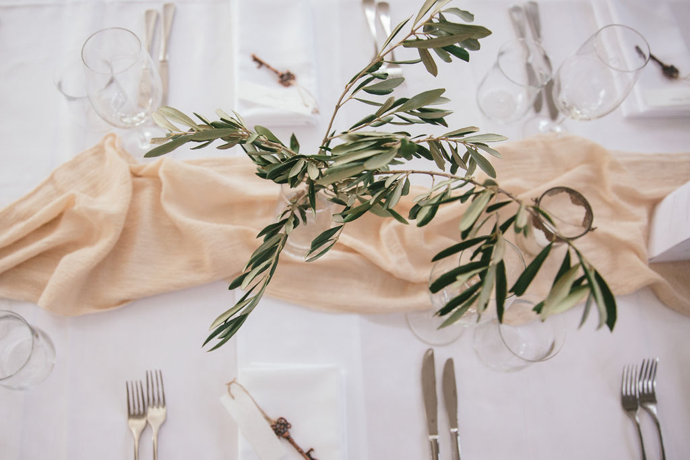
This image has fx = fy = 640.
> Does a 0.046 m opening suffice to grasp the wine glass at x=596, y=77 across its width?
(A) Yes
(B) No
B
